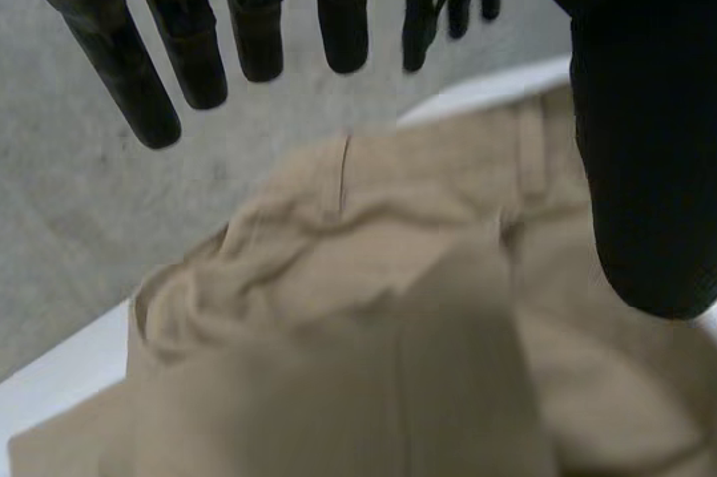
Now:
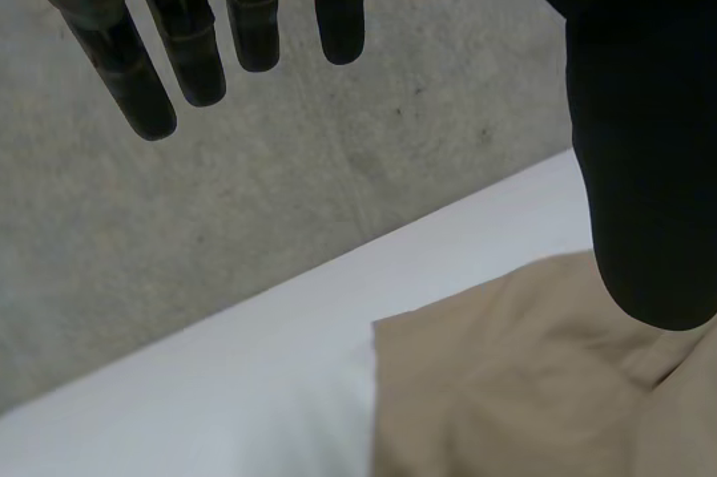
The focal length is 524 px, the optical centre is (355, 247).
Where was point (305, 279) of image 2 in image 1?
[13, 383]
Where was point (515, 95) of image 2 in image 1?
[244, 124]
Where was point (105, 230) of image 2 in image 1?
out of view
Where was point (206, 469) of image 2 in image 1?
out of view
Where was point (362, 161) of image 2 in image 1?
[67, 224]
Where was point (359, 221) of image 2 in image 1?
[81, 295]
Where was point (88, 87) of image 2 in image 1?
out of view
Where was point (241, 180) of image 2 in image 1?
out of view
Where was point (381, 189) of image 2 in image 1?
[101, 252]
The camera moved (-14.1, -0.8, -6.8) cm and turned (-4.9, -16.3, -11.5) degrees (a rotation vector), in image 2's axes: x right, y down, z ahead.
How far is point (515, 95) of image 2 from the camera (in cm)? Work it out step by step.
In image 1: (244, 124)
Lens distortion: small
Without the rotation = (244, 124) rotated by (4.9, 16.3, 11.5) degrees = (425, 72)
Disparity in x = 425 - 515 = -90 px
Pixels from centre = 425 - 355 = 70 px
Depth = (focal length * move right - pixels from centre * move ahead) / disparity = (524 * (-14.1) - 70 * (-6.8)) / (-90) = (-7388.4 - (-476)) / (-90) = -6912.4 / (-90) = 76.8 cm
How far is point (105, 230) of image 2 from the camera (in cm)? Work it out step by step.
In image 1: out of view, so can't triangulate
Estimated depth: about 63.8 cm
